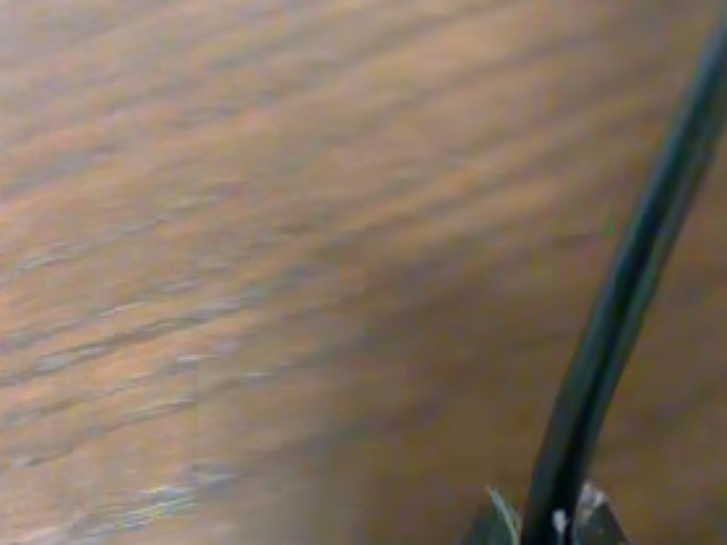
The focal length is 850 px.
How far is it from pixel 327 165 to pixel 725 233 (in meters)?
0.06

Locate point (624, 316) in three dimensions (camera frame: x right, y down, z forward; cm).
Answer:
(3.8, 0.6, 11.8)

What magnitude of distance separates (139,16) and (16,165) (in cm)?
3.1

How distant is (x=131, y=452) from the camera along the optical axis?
0.13 meters

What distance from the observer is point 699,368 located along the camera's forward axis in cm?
11.4

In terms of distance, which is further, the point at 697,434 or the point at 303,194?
the point at 303,194

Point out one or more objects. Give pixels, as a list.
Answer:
- cable (663,209)

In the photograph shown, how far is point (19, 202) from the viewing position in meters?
0.14

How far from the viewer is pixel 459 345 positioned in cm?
12.2

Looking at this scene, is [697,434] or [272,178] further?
[272,178]

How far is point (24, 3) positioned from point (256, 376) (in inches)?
2.97

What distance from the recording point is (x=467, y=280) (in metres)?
0.12

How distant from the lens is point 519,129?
0.423 feet

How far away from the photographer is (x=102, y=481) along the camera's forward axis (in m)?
0.13

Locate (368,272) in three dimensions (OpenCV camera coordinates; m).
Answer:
(0.001, 0.000, 0.128)

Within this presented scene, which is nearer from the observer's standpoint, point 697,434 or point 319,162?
point 697,434

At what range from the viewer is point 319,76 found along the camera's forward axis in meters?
0.14

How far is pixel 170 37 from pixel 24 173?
31mm
